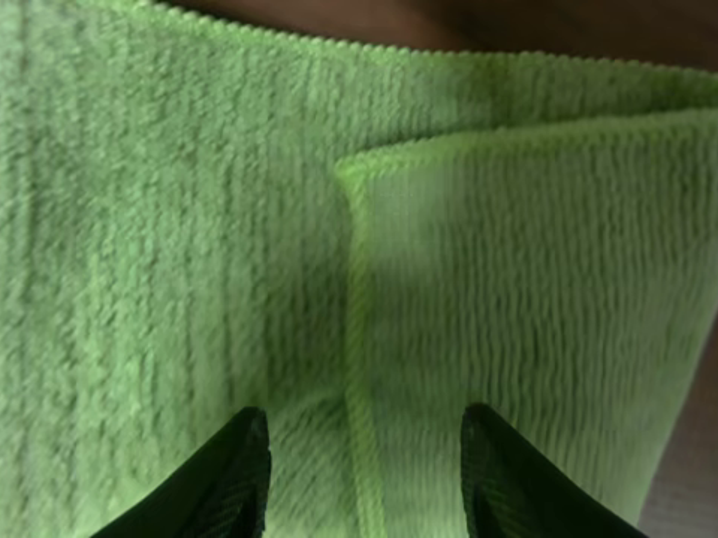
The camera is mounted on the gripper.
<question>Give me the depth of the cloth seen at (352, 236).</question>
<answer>About 10.7 cm.</answer>
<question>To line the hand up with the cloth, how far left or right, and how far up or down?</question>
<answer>Left by 0.2 cm, up by 3.3 cm.</answer>
